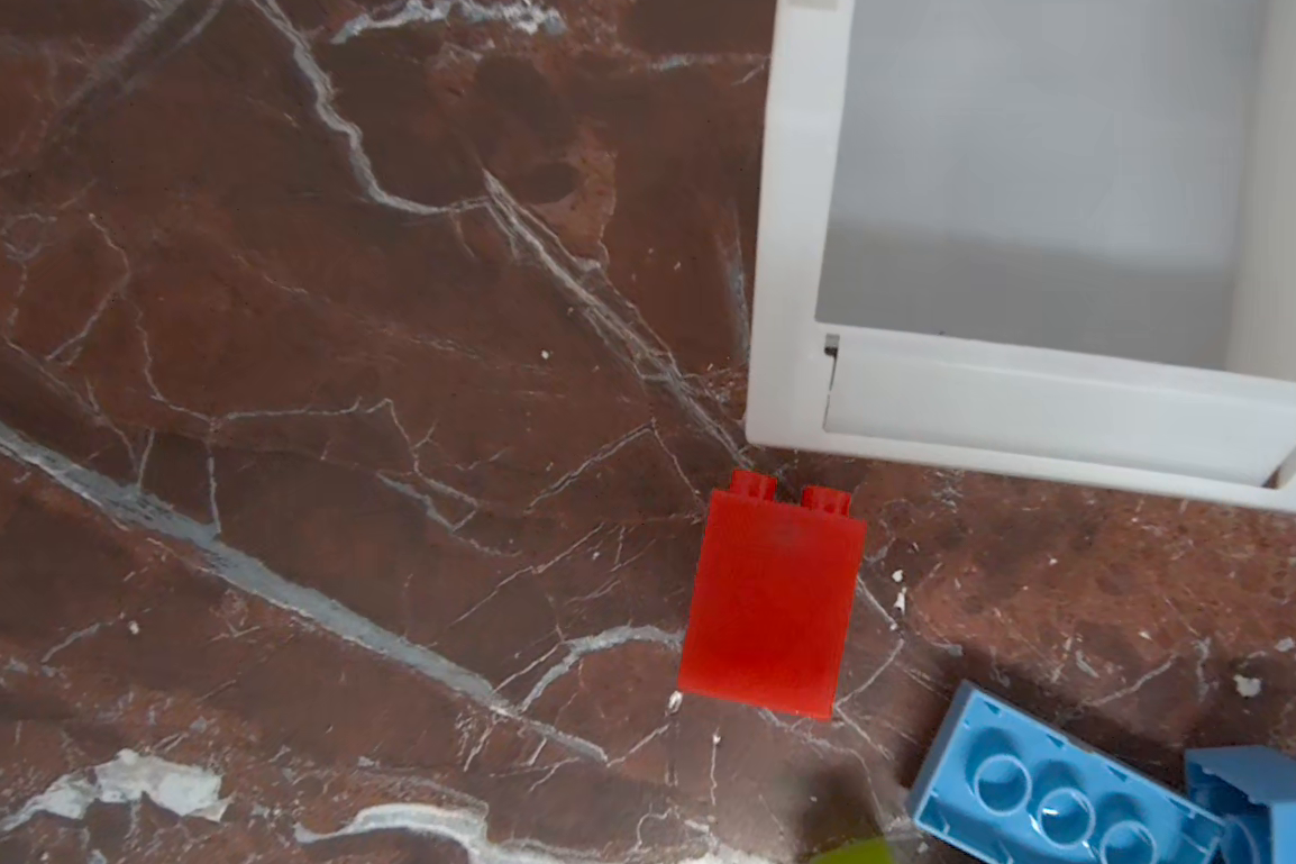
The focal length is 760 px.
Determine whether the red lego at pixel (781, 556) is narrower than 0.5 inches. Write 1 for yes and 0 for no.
0
